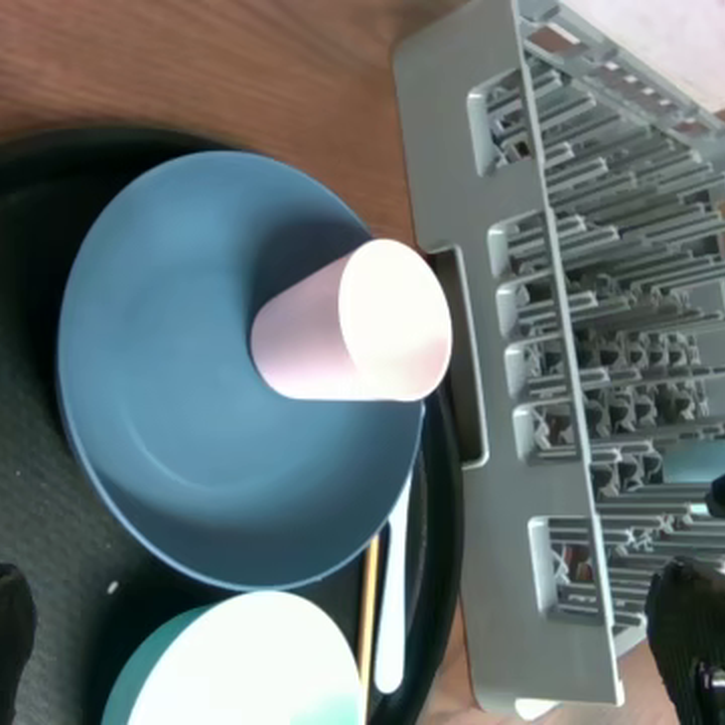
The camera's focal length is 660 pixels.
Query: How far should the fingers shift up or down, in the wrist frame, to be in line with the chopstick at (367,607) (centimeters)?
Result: down by 21.8
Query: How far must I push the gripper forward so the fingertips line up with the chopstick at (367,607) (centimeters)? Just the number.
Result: 20.3
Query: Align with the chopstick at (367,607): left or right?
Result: right
